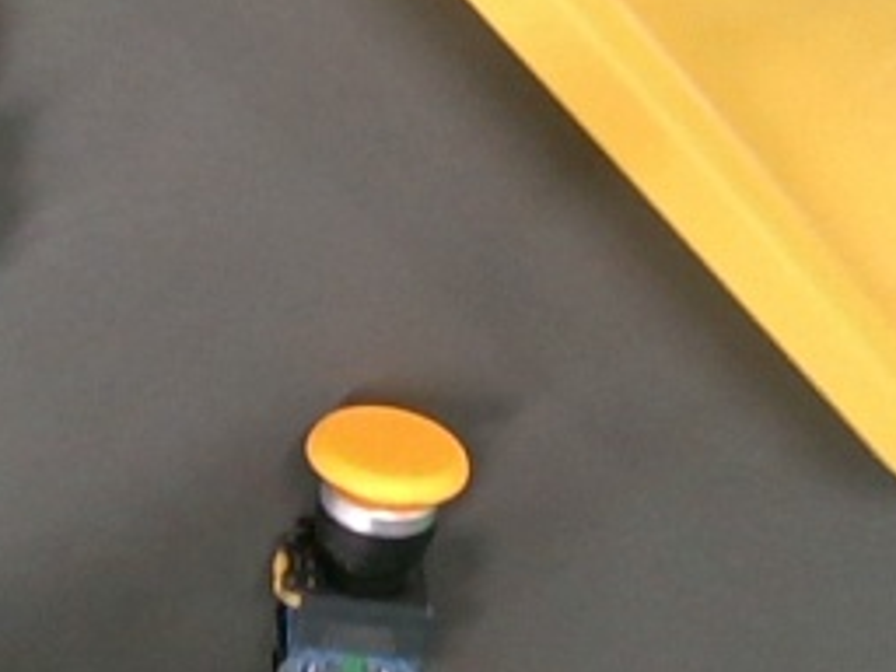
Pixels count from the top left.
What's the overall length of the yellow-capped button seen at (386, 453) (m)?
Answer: 0.039 m
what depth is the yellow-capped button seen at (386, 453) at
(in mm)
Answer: 325 mm
